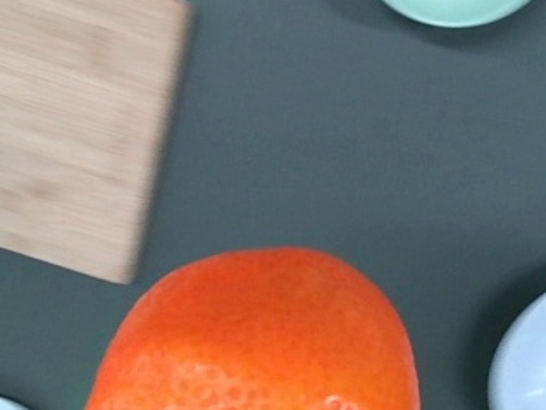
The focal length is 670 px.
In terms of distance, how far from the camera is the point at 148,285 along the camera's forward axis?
0.58m

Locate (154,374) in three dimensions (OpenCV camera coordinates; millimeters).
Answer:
(-20, 29, 113)

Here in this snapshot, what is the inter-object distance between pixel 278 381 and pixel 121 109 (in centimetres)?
44.2

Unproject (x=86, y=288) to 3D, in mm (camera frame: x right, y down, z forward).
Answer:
(-162, 74, 592)

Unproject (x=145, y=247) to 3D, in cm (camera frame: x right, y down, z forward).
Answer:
(-10.7, 3.6, 57.2)

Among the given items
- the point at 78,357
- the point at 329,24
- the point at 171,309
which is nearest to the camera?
the point at 171,309

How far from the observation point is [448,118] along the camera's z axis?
1.654 ft

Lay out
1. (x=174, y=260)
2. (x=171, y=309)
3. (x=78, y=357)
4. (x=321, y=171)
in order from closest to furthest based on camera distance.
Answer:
(x=171, y=309) < (x=321, y=171) < (x=174, y=260) < (x=78, y=357)

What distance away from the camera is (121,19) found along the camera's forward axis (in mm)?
501

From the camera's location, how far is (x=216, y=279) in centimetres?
13.0

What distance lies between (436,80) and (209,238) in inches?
8.77

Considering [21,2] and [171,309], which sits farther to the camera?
[21,2]

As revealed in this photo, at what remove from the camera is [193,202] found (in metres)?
0.55

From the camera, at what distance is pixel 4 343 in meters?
0.62

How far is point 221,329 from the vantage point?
11.5cm

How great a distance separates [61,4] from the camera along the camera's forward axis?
1.652ft

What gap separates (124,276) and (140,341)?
0.47 meters

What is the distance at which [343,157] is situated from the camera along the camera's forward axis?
0.53m

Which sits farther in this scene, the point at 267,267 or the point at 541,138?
the point at 541,138

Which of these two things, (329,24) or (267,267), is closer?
(267,267)

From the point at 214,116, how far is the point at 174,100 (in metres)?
0.03

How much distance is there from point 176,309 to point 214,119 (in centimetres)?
41.6

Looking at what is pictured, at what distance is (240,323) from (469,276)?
458 millimetres
